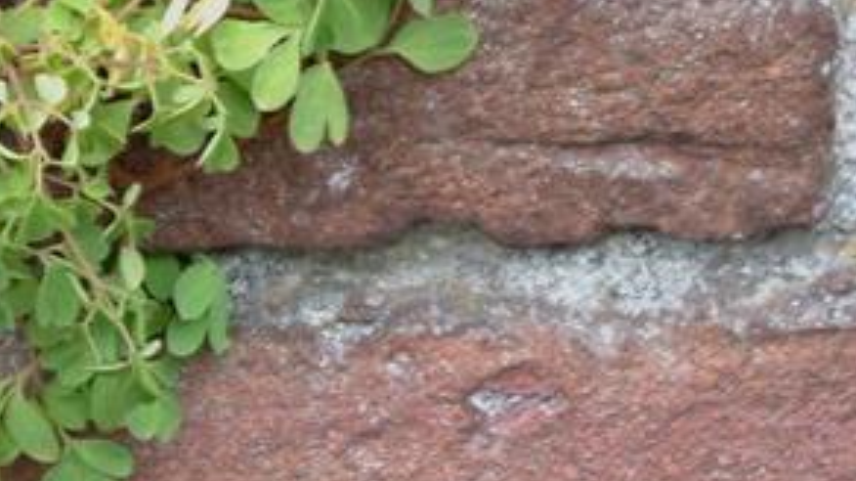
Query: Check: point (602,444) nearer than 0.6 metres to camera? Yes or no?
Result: no
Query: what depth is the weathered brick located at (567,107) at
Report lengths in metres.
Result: 0.803 metres
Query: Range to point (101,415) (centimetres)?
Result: 79.1 centimetres
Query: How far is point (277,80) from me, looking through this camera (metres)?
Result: 0.756 metres
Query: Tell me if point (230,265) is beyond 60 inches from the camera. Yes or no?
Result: no
